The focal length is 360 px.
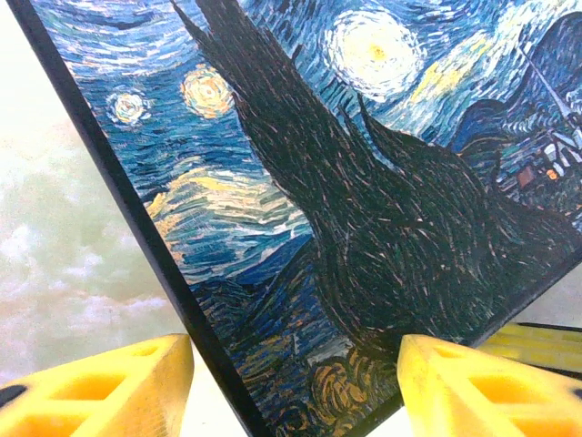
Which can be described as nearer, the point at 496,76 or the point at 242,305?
the point at 242,305

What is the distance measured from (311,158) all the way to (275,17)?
0.137ft

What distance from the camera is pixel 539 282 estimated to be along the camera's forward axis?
0.365 feet

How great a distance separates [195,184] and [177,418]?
57 millimetres

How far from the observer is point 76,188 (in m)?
0.169

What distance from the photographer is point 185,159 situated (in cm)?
9.2

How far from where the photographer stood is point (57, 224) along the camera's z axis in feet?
0.540

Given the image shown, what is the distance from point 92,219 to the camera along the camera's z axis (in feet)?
0.550

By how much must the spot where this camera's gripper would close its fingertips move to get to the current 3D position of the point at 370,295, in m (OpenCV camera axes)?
(0.021, -0.008, 0.005)

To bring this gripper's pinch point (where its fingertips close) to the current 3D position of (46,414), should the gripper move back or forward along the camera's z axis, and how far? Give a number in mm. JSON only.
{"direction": "back", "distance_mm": 38}

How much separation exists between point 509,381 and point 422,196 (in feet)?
0.176

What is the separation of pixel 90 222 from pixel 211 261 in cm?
10.6

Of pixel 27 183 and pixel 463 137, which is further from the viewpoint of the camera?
pixel 27 183

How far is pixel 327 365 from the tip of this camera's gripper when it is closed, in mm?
13

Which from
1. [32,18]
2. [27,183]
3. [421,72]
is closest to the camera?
[32,18]

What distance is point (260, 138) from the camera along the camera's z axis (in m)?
0.097

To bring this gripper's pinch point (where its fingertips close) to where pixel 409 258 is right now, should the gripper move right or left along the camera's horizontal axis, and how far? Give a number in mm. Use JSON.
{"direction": "right", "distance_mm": 33}

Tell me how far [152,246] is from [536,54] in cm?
13.9

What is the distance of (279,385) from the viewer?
93 millimetres

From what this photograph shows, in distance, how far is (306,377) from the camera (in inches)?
3.72

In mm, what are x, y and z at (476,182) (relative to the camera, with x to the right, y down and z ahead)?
(58, -11, 111)

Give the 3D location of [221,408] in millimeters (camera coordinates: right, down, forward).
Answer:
(-32, 87, 162)

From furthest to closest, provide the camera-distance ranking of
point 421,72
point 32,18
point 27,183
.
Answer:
1. point 27,183
2. point 421,72
3. point 32,18

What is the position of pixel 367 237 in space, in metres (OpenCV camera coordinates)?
(0.022, 0.005, 0.102)

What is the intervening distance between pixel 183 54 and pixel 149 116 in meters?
0.019

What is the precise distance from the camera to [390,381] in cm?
9.9
